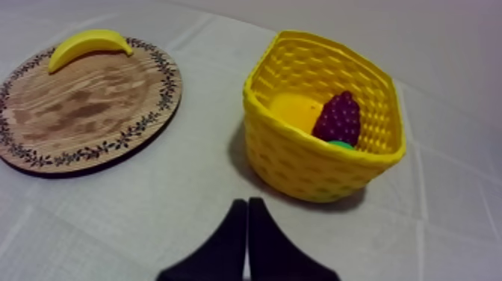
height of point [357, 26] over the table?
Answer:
It's 7.6 cm up.
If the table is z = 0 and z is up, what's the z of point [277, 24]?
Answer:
Its height is 1.5 cm.
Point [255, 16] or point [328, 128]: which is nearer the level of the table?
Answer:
It's point [255, 16].
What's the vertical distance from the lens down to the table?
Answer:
The camera is at 26.8 cm.
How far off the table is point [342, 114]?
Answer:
It's 4.7 cm up.
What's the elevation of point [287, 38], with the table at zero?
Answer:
Its height is 10.1 cm.
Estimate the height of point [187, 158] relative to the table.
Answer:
It's 0.0 cm up.
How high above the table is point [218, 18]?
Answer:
Its height is 0.0 cm.
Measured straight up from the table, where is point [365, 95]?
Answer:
Its height is 5.6 cm.
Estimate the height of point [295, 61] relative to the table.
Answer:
Its height is 6.2 cm.
